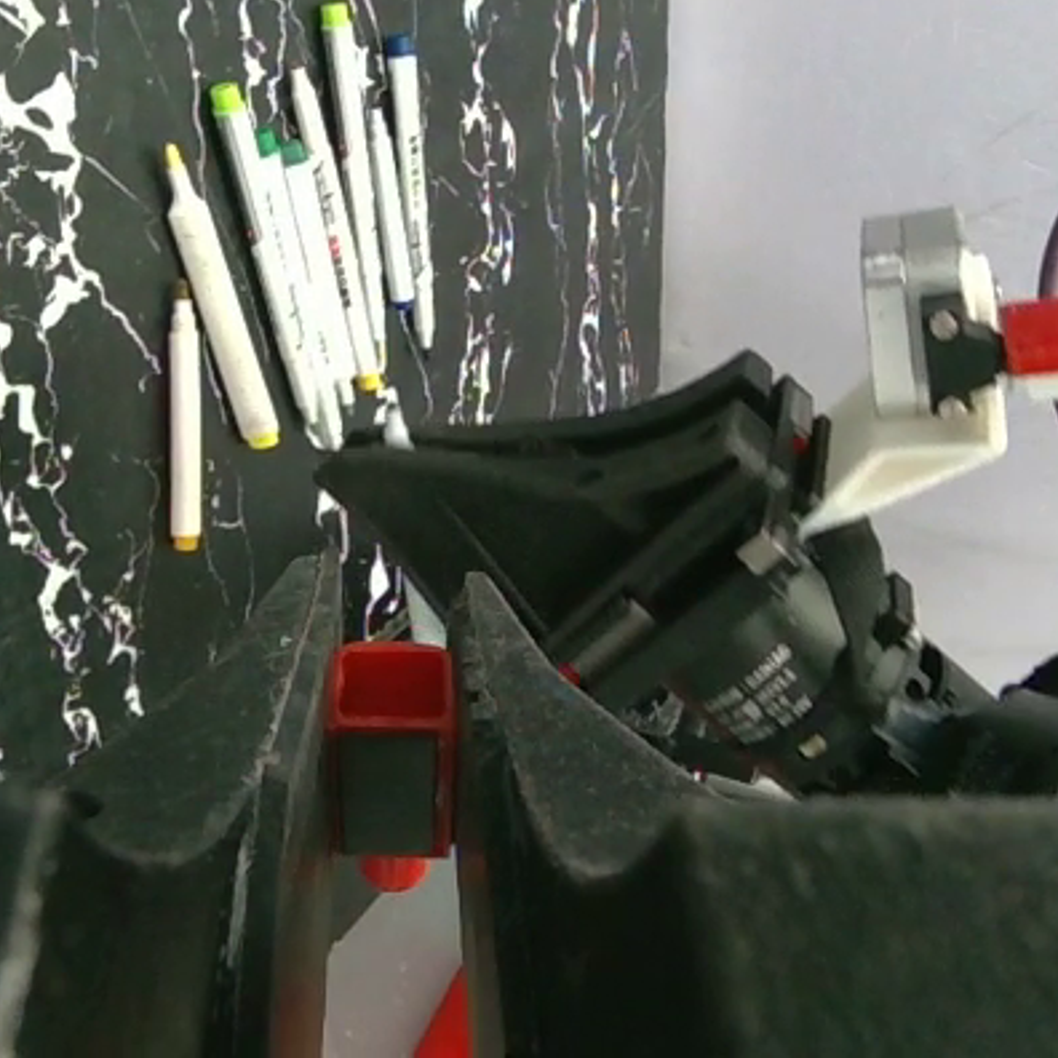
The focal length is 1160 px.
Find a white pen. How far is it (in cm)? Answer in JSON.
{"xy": [191, 215], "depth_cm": 35.7}
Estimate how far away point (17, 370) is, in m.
0.318
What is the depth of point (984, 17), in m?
0.644
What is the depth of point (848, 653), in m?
0.286
